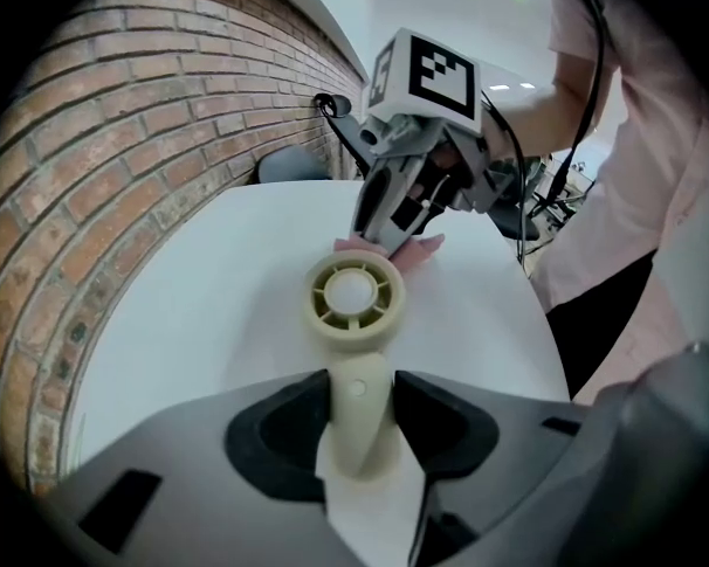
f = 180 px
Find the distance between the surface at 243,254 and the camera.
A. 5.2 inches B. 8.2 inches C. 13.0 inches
B
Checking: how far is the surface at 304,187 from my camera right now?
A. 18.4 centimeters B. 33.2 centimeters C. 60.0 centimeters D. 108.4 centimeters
B
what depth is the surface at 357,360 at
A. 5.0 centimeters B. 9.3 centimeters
B
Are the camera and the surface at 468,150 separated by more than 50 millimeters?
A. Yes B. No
A
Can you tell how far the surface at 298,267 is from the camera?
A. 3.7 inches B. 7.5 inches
B
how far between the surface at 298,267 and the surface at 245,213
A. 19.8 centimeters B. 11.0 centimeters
A
